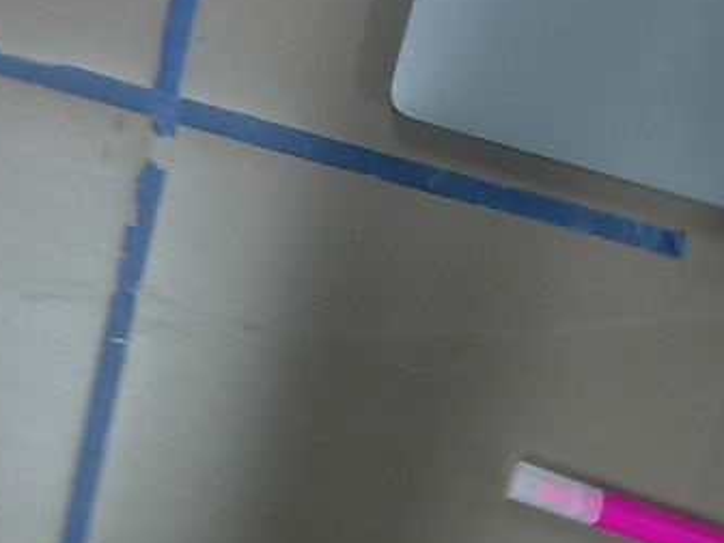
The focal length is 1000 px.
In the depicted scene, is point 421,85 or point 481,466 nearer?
point 421,85

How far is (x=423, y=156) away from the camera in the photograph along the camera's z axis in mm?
386

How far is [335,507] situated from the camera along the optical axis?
0.403 m

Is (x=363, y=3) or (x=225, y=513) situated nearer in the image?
(x=363, y=3)

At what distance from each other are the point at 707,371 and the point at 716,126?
0.097 m

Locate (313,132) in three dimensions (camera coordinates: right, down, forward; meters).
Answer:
(-0.018, -0.053, 0.384)

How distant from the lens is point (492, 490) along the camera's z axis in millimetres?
403

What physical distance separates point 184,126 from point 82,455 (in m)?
0.137

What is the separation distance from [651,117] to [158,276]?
0.198 m

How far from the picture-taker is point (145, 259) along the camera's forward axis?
0.389m

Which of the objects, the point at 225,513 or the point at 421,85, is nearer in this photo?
the point at 421,85

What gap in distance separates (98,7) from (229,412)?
0.527 ft

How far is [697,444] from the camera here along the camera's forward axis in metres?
0.401

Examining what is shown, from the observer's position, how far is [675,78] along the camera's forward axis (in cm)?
37.7

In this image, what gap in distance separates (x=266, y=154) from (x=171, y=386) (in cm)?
9.9

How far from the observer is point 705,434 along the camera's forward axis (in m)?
0.400

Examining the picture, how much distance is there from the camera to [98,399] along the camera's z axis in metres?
0.396

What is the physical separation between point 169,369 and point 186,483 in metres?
0.048

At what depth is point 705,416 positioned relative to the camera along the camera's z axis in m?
0.399

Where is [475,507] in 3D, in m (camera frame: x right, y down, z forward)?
(0.046, 0.097, 0.404)

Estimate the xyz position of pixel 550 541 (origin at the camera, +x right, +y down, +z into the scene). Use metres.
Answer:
(0.078, 0.112, 0.406)
